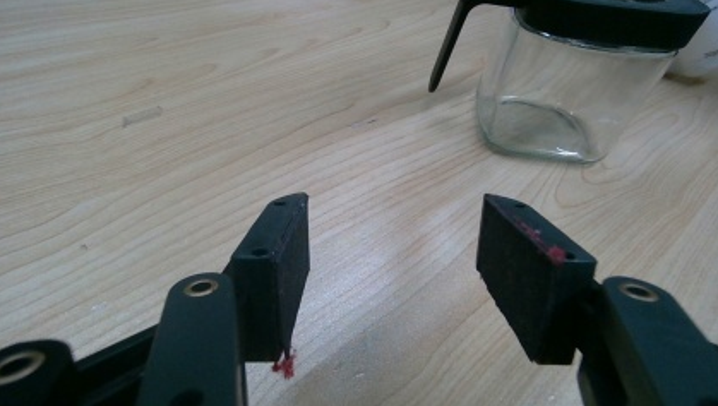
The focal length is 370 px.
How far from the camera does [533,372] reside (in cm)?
12.5

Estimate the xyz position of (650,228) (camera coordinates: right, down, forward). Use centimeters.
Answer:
(14.0, 1.2, 17.7)

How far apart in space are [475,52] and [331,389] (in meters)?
0.29

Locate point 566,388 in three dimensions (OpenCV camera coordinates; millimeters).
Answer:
(69, 61, 122)

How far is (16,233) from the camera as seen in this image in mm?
148

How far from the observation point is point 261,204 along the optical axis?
16.9 cm

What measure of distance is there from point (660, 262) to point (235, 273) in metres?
0.18

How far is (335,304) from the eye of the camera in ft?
0.45

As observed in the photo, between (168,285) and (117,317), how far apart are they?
0.02 meters

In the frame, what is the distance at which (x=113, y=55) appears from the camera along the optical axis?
0.26 meters

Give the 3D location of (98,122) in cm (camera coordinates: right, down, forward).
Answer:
(-14.3, -4.4, 20.3)

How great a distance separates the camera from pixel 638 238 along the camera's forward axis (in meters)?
0.17

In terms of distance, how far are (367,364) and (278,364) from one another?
2.9cm

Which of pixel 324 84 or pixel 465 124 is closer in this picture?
pixel 465 124

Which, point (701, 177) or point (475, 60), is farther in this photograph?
point (475, 60)

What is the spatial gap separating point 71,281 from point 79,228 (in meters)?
0.03

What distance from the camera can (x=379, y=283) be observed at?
0.476ft

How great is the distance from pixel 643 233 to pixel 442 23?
0.26m

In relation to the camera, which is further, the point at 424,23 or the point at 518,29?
the point at 424,23

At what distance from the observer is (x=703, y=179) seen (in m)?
0.21

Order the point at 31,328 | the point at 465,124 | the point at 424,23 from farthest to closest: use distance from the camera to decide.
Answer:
the point at 424,23, the point at 465,124, the point at 31,328

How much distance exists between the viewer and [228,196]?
0.17m

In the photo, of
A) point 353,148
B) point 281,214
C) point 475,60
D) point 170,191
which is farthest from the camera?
point 475,60
